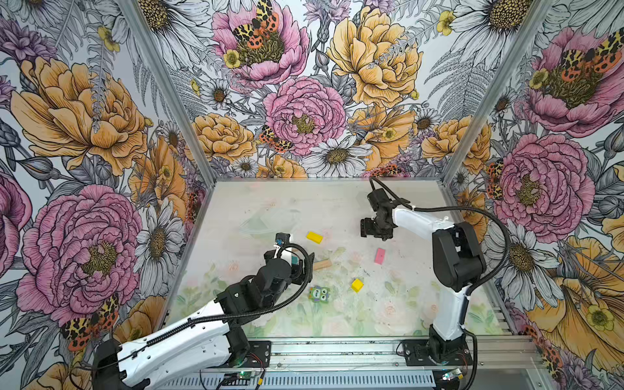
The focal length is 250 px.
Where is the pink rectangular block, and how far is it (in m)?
(379, 257), 0.964 m
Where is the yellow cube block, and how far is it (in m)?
(357, 285), 0.876 m
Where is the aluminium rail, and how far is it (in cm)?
(287, 353), 76.9 cm
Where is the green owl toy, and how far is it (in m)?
(317, 293), 0.860 m
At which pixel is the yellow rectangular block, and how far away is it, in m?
(316, 238), 1.021 m
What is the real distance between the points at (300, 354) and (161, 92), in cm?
101.3
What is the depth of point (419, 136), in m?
1.092
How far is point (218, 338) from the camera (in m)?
0.635
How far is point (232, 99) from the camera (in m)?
0.959
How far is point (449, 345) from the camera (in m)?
0.644
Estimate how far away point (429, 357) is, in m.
0.737
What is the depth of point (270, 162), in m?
1.199
